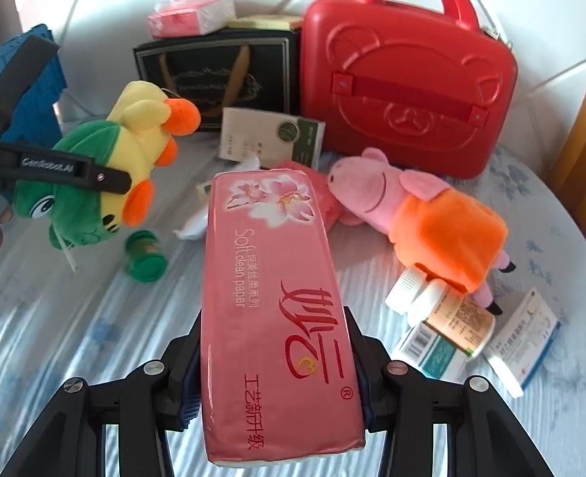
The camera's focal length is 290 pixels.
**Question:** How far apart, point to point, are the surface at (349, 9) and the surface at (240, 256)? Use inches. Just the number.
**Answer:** 12.8

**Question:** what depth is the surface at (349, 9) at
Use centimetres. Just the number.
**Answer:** 25.0

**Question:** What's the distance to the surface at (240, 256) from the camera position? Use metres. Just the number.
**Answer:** 0.100

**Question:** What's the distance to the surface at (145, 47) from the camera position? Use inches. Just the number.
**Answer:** 13.6

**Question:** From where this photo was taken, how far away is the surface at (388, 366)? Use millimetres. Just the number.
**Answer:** 78

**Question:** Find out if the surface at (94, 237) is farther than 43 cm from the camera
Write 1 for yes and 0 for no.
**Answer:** 0

